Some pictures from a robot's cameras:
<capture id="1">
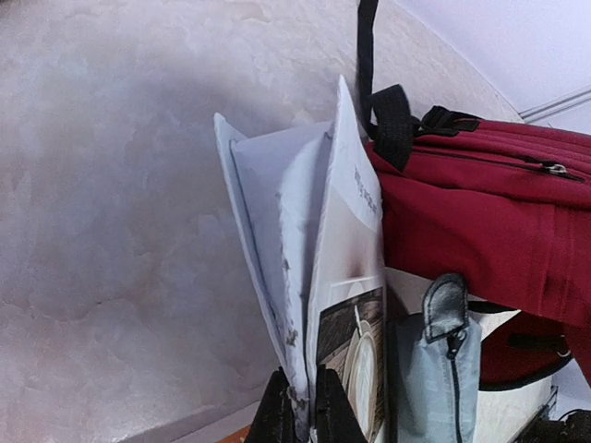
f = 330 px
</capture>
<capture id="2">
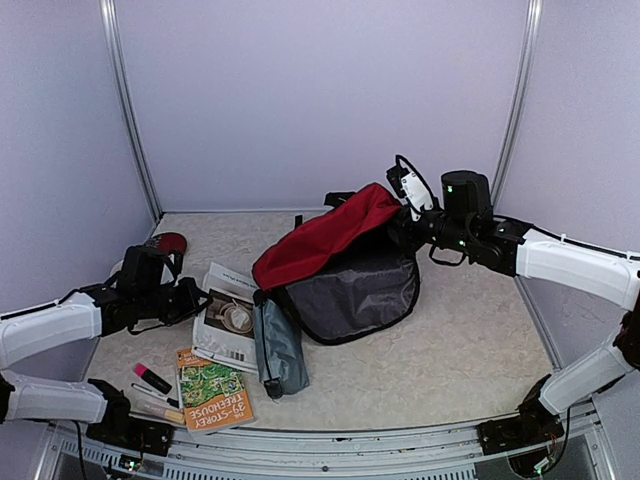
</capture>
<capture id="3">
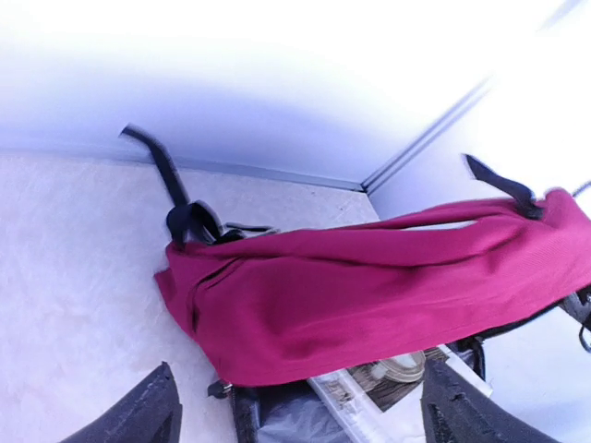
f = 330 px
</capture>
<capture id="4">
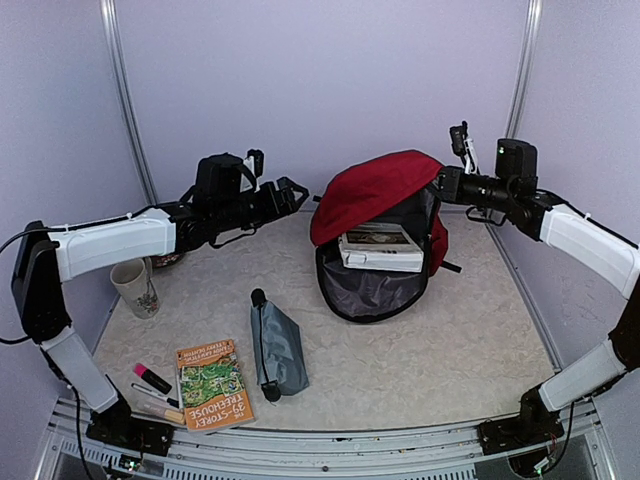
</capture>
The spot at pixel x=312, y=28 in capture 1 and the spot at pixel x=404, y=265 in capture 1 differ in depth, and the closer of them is the spot at pixel x=404, y=265 in capture 1.
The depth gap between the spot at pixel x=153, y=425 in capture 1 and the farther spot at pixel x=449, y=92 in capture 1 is 28.4 cm.
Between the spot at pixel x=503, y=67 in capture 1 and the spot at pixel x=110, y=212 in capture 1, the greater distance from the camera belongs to the spot at pixel x=503, y=67 in capture 1.
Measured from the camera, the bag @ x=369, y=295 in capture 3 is 18.3 cm away.
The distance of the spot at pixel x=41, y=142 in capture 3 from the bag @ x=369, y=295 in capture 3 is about 45.2 cm.
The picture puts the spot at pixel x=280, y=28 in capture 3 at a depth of 36.5 cm.
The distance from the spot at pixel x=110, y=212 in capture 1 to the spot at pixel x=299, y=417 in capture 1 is 15.0 cm.
